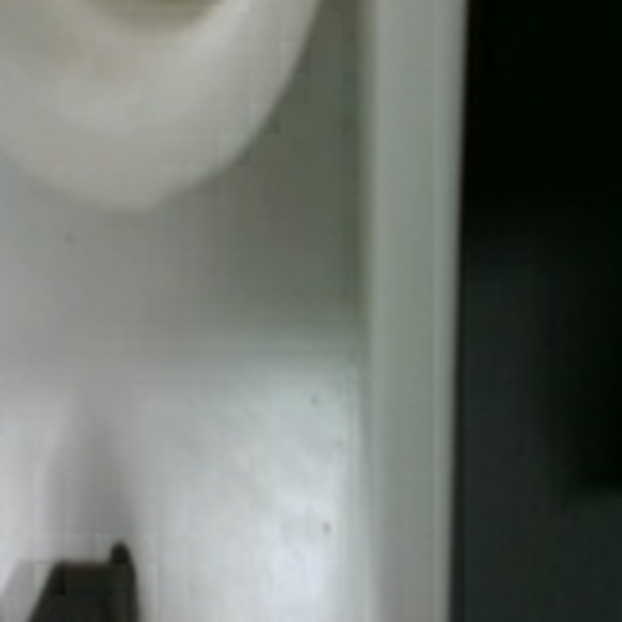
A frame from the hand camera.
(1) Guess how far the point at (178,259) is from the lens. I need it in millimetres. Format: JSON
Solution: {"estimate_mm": 79}
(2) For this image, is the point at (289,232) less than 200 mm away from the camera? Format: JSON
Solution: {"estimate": true}
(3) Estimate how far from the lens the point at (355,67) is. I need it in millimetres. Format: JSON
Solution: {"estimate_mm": 75}
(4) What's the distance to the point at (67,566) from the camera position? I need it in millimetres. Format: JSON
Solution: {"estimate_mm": 85}
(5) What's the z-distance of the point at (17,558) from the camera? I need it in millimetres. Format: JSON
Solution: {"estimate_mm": 88}
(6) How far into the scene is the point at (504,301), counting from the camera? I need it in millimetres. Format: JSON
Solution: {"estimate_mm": 75}
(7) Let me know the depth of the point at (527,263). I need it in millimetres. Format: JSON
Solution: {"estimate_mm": 74}
